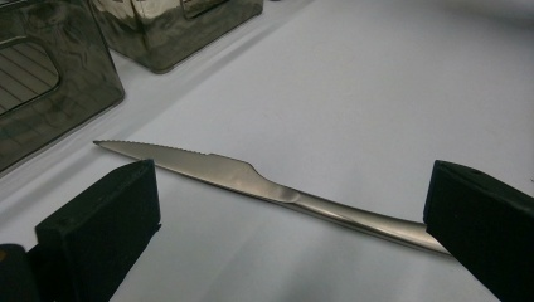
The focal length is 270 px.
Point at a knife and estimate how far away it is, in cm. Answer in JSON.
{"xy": [228, 173], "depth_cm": 16.3}
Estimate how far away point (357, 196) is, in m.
0.16
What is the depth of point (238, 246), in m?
0.14
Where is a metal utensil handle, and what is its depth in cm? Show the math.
Location: (404, 232)
Endpoints: (364, 232), (369, 211)
Apparent size = sqrt((369 - 364)^2 + (232 - 211)^2) = 22 px
Real size: about 1.1 cm
Depth = focal length * real size / apparent size = 270 * 1.1 / 22 = 13.5 cm
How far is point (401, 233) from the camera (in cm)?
14.3
